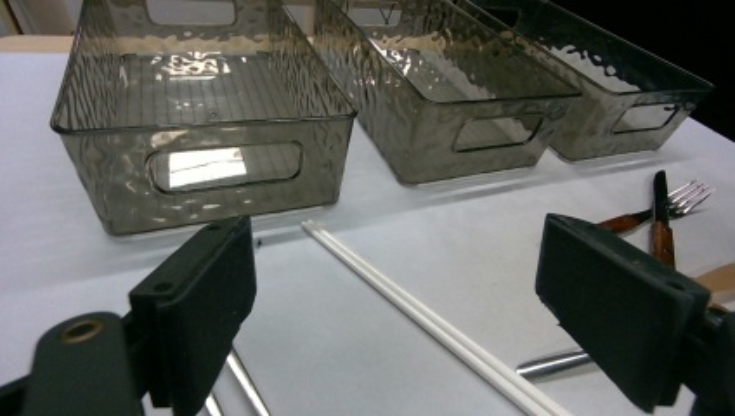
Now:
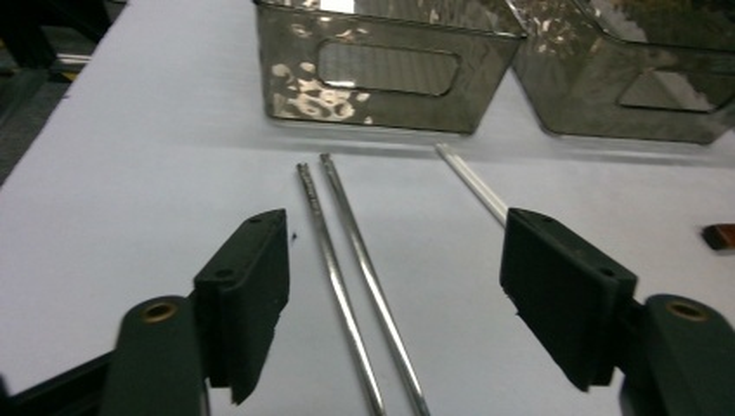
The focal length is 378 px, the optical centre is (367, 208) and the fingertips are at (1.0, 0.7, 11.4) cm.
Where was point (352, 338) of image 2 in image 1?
out of view
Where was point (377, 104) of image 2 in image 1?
[229, 198]
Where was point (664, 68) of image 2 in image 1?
[479, 117]
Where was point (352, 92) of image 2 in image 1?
[199, 193]
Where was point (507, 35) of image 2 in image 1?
[340, 114]
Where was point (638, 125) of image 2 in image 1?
[477, 161]
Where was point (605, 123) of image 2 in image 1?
[451, 165]
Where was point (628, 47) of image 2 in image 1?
[446, 106]
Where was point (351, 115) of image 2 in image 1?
[205, 213]
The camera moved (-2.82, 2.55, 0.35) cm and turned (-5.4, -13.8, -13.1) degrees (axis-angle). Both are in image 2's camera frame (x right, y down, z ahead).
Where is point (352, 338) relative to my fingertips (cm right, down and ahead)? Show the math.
In image 1: out of view, so can't triangulate
Depth by eye: about 17.0 cm
Right of the camera = (x - centre x) * depth / focal length = (352 - 367) * 17.0 / 378 = -0.7 cm
Down from the camera = (y - centre y) * depth / focal length = (338 - 208) * 17.0 / 378 = 5.8 cm
Offset = (right, down, depth) - fingertips = (-0.7, 5.8, 17.0) - (1.0, 0.7, 11.4) = (-1.7, 5.1, 5.6) cm
If I closed now, would that point be between the fingertips? no
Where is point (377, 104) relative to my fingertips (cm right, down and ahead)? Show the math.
In image 1: (229, 198)
Lens distortion: small
With the camera's turn undone = (229, 198) rotated by (5.4, 13.8, 13.1) degrees = (333, 144)
Disparity in x = 333 - 377 = -44 px
Pixels from centre = 333 - 367 = -34 px
Depth = (focal length * move right - pixels from centre * move ahead) / disparity = (378 * (-2.82) - (-34) * 0.35) / (-44) = (-1065.96 - (-11.9)) / (-44) = -1054.06 / (-44) = 24.0 cm
Right of the camera = (x - centre x) * depth / focal length = (377 - 367) * 24.0 / 378 = 0.6 cm
Down from the camera = (y - centre y) * depth / focal length = (104 - 208) * 24.0 / 378 = -6.6 cm
Offset = (right, down, depth) - fingertips = (0.6, -6.6, 24.0) - (1.0, 0.7, 11.4) = (-0.4, -7.3, 12.6) cm
If I closed now, would that point be between the fingertips? no
